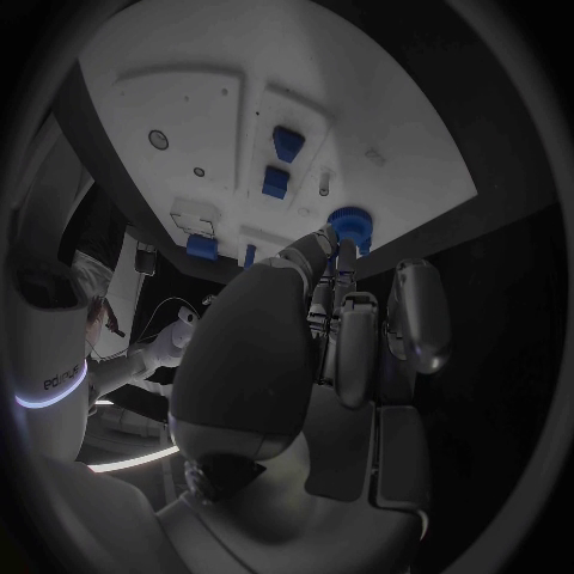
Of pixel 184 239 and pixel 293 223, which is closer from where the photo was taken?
pixel 293 223

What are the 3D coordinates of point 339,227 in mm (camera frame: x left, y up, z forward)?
(-64, 63, 201)

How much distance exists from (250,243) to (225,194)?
0.104m

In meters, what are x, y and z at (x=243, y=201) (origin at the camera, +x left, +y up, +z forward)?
(0.061, 0.092, 0.201)

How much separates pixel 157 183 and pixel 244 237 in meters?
0.154

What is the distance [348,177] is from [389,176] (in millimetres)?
41

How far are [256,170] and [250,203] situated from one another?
5.1cm

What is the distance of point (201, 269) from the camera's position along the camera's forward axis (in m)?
0.595

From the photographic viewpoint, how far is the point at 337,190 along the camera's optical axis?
0.164 metres

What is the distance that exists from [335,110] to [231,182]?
0.121m

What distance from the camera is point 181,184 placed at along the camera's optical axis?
16.4 cm

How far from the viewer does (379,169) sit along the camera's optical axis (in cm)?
12.5

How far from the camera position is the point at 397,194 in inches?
5.69

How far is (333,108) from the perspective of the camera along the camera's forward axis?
0.088 metres

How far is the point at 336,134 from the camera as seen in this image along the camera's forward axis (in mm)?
107

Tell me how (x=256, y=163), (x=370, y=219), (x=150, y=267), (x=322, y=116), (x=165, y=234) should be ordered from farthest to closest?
(x=150, y=267) > (x=165, y=234) > (x=370, y=219) > (x=256, y=163) > (x=322, y=116)

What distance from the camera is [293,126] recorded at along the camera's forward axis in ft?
0.324

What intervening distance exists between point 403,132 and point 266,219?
0.641ft

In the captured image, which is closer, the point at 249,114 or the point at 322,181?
the point at 249,114

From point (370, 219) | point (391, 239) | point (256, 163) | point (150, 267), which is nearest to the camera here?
point (256, 163)

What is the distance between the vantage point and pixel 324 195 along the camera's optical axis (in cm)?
15.0

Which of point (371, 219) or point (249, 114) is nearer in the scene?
point (249, 114)

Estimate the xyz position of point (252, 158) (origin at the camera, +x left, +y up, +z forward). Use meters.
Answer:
(0.033, 0.095, 0.129)
